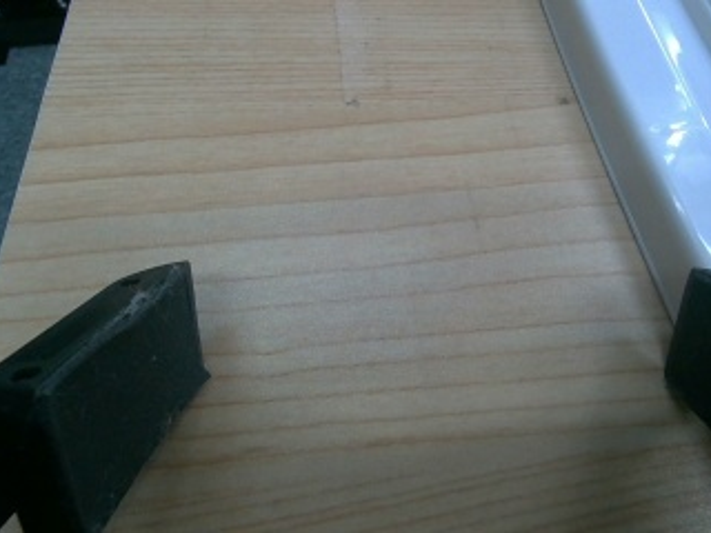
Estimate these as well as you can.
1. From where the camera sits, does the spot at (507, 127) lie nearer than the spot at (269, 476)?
no
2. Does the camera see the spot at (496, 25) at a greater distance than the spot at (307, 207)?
yes
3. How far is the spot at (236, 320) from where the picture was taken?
The range from the camera to the spot at (236, 320) is 10.6 centimetres.
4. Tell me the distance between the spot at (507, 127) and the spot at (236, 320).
A straight line from the spot at (507, 127) to the spot at (236, 320) would be 8.3 centimetres long.
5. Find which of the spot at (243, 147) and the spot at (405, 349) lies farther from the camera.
Of the two, the spot at (243, 147) and the spot at (405, 349), the farther is the spot at (243, 147).
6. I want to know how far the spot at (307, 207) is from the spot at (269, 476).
Between the spot at (307, 207) and the spot at (269, 476), the distance is 5.9 centimetres.
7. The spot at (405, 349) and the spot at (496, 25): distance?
From the spot at (405, 349) to the spot at (496, 25) it is 10.1 centimetres.
